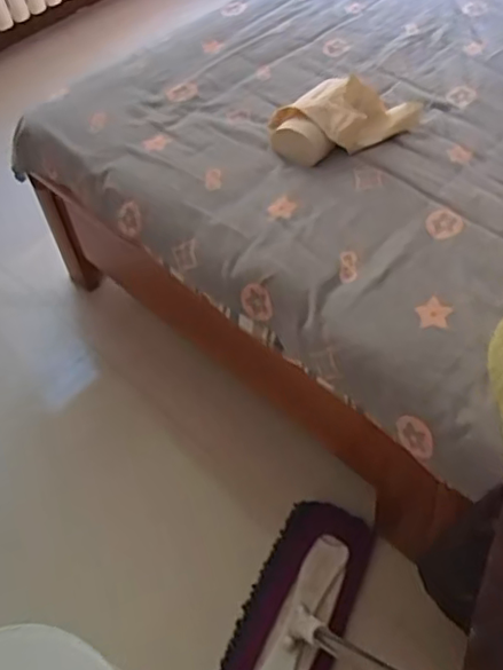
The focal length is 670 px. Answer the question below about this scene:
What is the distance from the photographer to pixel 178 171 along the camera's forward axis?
1.073 m

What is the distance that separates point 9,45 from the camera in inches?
88.77

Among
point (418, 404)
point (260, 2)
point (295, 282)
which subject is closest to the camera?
point (418, 404)

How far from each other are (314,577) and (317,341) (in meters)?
0.467

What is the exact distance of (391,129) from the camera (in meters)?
1.081

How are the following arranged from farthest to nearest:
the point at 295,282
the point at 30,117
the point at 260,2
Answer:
the point at 260,2 → the point at 30,117 → the point at 295,282

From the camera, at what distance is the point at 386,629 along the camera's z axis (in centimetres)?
111.2

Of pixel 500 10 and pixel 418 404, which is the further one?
pixel 500 10

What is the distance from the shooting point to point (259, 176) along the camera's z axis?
3.477 ft

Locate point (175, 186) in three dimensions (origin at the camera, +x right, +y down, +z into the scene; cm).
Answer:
(-12.1, -24.1, 105.8)

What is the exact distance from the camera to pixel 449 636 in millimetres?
1111

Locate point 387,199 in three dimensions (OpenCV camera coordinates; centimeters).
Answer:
(20.6, -20.5, 99.3)

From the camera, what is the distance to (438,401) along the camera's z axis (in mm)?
793

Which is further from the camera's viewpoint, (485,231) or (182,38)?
(182,38)

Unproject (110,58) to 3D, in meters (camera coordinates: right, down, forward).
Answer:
(-0.568, -1.111, 2.583)

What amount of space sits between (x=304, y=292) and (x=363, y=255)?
0.339 ft

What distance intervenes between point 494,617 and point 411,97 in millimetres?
863

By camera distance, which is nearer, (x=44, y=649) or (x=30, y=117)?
(x=44, y=649)

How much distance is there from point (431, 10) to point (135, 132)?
2.317ft

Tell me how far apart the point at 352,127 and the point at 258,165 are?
164mm

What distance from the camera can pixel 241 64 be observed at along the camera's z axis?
1261 millimetres

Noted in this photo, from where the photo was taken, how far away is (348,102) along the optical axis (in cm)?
104.0

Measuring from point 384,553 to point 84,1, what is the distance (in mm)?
2199
